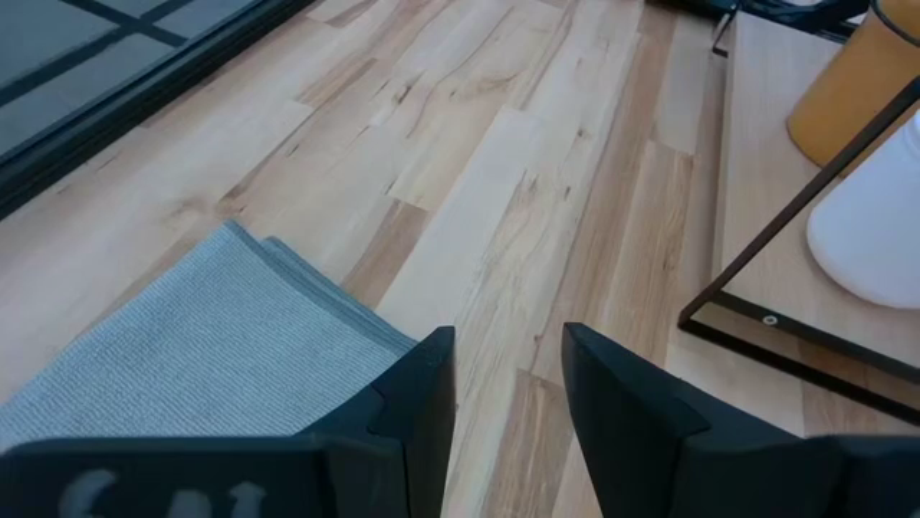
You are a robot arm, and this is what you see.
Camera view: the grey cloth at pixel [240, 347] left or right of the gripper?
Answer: Should be left.
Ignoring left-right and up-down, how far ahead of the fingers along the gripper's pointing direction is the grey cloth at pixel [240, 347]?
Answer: Something like 0.112 m.
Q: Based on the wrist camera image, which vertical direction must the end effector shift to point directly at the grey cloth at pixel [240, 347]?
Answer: Down, in its own frame.
